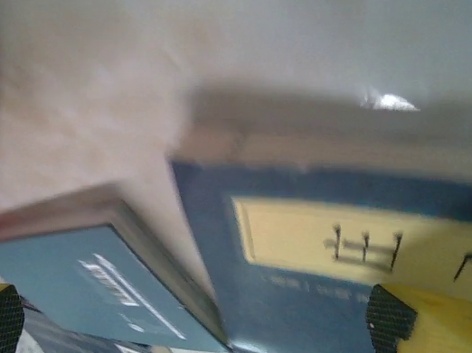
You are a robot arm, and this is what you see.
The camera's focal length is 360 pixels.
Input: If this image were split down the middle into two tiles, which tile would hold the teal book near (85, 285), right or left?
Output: Left.
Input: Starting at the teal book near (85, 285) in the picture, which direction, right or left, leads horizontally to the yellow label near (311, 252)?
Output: Right.
